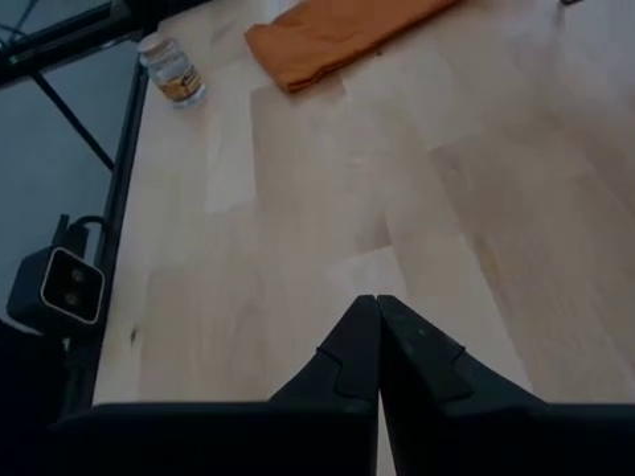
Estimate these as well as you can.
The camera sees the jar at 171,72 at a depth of 39.8 centimeters.
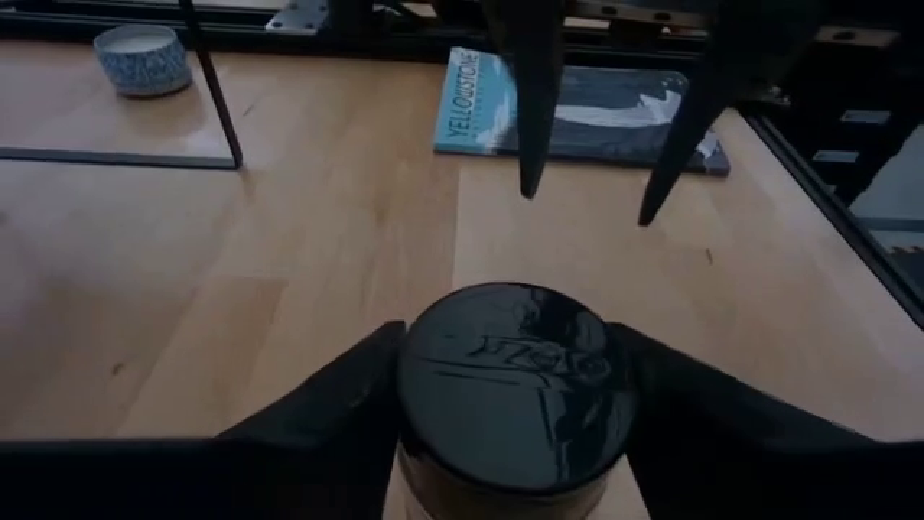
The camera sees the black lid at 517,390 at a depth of 8.3 centimeters.
